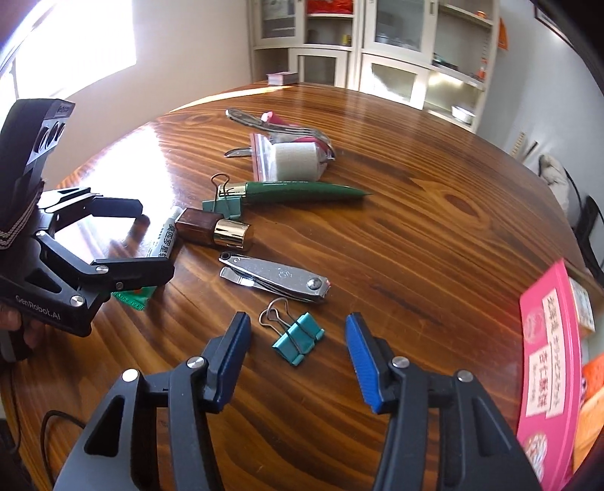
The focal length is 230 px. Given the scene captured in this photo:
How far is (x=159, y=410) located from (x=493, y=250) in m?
0.29

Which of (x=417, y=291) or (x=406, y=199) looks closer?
(x=417, y=291)

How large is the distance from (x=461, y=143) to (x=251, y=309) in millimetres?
493

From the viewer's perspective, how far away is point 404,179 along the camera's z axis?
22.6 cm

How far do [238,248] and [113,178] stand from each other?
27.2 cm

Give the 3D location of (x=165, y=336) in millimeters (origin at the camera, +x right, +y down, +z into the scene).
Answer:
(-81, 49, 121)

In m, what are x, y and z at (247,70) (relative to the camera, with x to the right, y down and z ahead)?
(-0.386, -1.466, 1.355)

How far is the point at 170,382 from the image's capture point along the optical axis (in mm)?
61

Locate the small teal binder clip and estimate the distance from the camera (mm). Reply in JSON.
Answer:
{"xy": [298, 338], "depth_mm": 117}

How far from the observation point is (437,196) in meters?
0.21

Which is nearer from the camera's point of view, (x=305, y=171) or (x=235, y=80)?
(x=305, y=171)

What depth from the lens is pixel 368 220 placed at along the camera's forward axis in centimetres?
18.3

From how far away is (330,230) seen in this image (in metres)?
0.17

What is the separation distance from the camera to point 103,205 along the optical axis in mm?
151

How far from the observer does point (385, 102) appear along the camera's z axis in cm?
47.0

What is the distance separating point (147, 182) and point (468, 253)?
35.1 cm

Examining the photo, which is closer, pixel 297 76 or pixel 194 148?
pixel 194 148

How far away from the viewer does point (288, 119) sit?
0.33 metres
